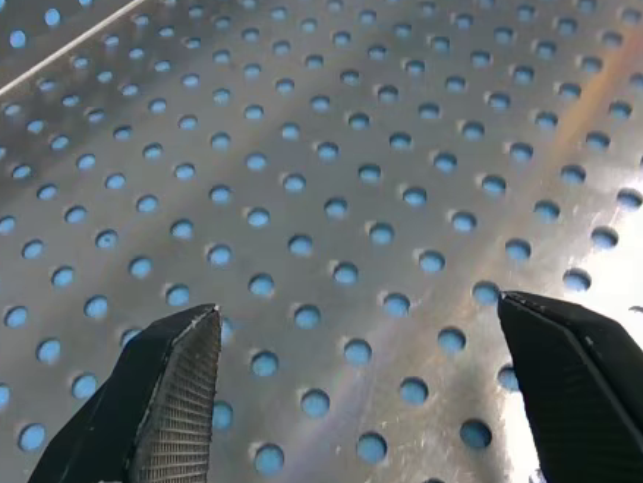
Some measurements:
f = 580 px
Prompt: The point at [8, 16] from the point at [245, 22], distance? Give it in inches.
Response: Just about 3.1 in.

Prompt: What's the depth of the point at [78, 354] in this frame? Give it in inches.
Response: Maybe 5.4 in.

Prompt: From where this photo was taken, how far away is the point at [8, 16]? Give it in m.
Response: 0.188 m from the camera.

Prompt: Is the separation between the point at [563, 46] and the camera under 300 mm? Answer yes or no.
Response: yes

